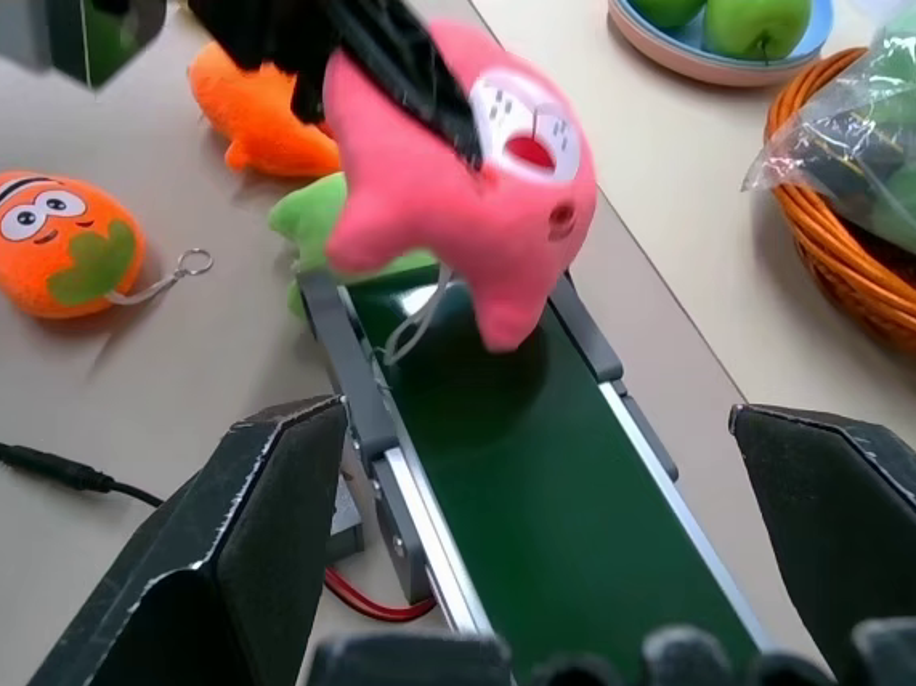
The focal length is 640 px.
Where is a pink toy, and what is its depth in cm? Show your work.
Position in the image: (507, 223)
Endpoints: (326, 107), (582, 240)
Size in pixels = sqrt((582 - 326)**2 + (240 - 107)**2) = 288 px
Physical size ~ 9.2 cm
Depth = focal length * physical size / size in pixels = 640 * 9.2 / 288 = 20.4 cm
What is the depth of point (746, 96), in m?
0.481
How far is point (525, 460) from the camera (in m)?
0.234
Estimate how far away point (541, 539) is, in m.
0.217
